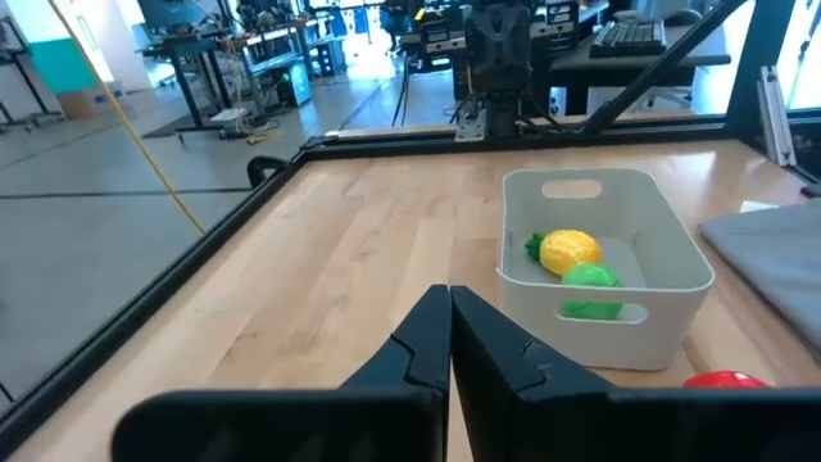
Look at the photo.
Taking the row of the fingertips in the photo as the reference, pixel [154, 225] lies above it.
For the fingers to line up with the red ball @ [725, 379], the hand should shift 17.3 centimeters right.
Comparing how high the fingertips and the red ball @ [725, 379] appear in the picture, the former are higher.
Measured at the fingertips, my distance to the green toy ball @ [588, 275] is 25.0 centimeters.
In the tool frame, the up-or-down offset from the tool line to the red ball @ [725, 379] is 10.7 centimeters down.
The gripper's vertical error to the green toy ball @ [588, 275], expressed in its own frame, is 8.5 centimeters down.
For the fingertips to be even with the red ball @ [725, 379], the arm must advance 10.2 centimeters.
